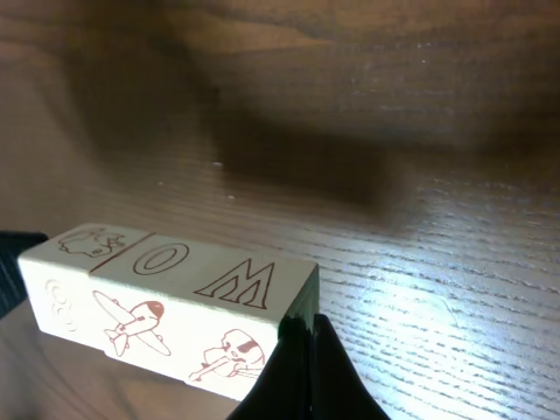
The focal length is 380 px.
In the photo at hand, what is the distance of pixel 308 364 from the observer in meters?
0.071

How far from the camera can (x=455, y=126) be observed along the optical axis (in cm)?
12.8

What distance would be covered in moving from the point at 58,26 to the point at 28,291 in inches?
7.58

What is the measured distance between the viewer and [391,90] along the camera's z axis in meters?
0.138

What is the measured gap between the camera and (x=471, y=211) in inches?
5.11

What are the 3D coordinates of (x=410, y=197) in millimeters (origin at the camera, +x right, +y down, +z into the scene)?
(49, -5, 141)

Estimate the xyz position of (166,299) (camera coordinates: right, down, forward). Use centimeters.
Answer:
(-2.9, 2.3, 10.0)

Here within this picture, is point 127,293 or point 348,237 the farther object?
point 348,237

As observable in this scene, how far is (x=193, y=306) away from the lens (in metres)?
0.097

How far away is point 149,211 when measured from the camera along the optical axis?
0.731ft

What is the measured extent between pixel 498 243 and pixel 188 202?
14.8 centimetres

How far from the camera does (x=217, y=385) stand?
0.338 feet

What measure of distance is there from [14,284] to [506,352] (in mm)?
173

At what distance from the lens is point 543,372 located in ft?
0.412

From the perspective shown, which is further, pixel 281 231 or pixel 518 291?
pixel 281 231

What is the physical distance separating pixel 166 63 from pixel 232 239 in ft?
0.319

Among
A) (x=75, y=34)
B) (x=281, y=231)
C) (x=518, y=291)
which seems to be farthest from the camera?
(x=75, y=34)

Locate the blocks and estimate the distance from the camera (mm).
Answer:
(163,302), 101 mm
